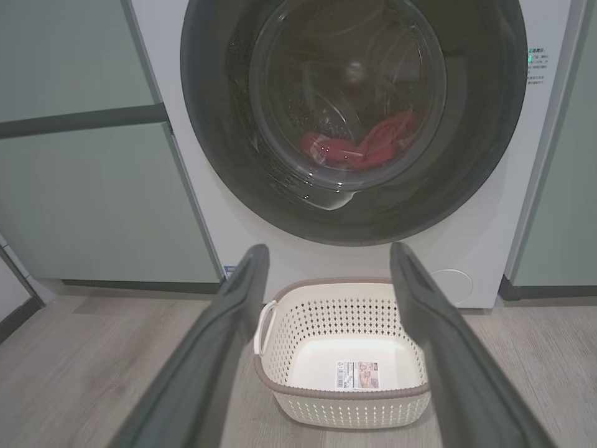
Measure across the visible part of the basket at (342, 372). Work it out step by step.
Real size ≈ 26.8 cm
Endpoints: (342, 279), (342, 427)
Size in pixels = 427 - 279 = 148 px
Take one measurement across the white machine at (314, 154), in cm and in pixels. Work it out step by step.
Real size ≈ 62.2 cm
Endpoints: (180, 154), (535, 154)
Size in pixels = 535 - 180 = 355 px
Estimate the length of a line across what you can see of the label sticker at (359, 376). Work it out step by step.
Real size ≈ 8.7 cm
Endpoints: (336, 376), (379, 376)
Size in pixels = 379 - 336 = 43 px
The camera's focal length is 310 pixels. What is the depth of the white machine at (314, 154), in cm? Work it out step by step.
Depth = focal length × real size / size in pixels = 310 × 62.2 / 355 = 54.3 cm
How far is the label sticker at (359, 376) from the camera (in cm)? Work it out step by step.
Depth = focal length × real size / size in pixels = 310 × 8.7 / 43 = 62.7 cm
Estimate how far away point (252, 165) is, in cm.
52.6
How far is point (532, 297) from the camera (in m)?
0.73
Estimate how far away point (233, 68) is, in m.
0.45
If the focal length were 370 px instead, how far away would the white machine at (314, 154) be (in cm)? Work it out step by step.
Depth = focal length × real size / size in pixels = 370 × 62.2 / 355 = 64.8 cm
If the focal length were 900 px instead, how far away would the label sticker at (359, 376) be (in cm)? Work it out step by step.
Depth = focal length × real size / size in pixels = 900 × 8.7 / 43 = 182.1 cm
